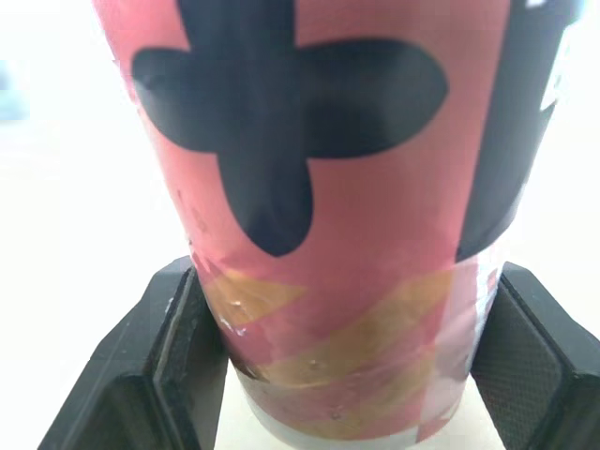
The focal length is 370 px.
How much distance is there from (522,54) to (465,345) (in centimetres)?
4.6

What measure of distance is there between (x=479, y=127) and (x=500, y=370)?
48 millimetres

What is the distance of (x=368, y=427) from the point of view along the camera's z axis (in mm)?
66

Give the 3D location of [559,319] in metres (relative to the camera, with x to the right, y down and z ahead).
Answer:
(0.043, 0.016, 0.061)

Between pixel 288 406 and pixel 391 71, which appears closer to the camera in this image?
pixel 391 71

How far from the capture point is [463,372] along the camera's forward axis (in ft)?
0.230

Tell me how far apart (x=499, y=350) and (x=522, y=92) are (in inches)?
1.88

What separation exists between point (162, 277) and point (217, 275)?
1.8 cm

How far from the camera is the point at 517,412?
0.211 ft

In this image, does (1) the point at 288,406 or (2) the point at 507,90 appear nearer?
(2) the point at 507,90

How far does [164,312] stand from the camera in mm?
62

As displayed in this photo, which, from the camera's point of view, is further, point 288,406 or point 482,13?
point 288,406

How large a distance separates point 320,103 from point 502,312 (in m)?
0.053

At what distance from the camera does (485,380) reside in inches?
2.88

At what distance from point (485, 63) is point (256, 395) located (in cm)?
6.8

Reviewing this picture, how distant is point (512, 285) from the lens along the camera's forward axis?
6.8 centimetres

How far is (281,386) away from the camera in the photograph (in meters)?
0.064

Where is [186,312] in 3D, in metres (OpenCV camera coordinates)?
(-0.020, 0.015, 0.065)

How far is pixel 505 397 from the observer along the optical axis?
6.7 centimetres

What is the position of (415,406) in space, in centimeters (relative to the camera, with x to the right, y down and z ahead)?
(2.0, 3.2, 6.5)

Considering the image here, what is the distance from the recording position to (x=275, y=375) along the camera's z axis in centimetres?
6.3
